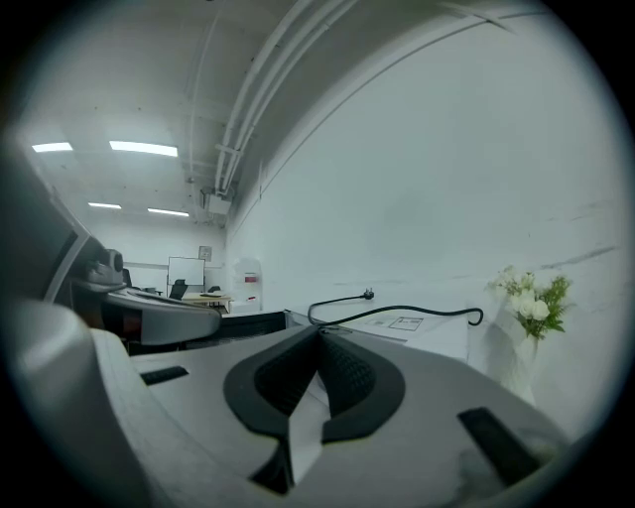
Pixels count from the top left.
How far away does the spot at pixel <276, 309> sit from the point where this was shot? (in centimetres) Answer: The depth is 131.8 cm.
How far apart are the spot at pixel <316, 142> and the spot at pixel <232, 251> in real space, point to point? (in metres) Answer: roughly 3.228 m
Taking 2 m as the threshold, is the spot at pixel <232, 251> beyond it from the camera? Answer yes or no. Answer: Yes.
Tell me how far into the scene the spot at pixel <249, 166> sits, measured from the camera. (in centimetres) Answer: 264.5 cm.
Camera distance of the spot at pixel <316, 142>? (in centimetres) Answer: 99.2 cm.
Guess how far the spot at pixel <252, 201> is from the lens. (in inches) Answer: Around 87.4 in.
